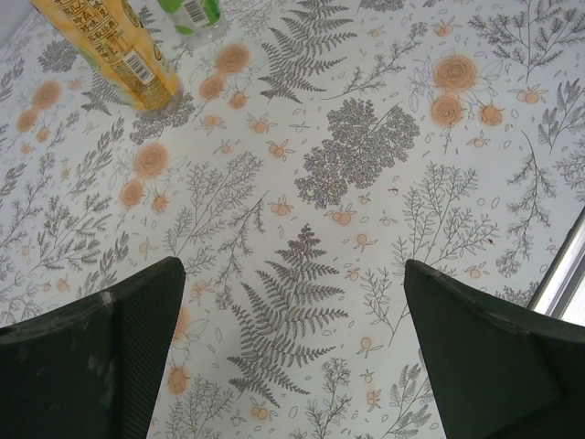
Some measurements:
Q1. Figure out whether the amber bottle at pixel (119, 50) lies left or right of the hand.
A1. Left.

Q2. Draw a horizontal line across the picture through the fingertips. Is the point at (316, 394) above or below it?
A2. Below.

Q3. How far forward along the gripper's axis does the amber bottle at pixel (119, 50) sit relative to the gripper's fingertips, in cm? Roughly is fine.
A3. 23 cm.

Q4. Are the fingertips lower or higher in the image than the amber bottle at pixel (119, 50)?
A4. Lower.

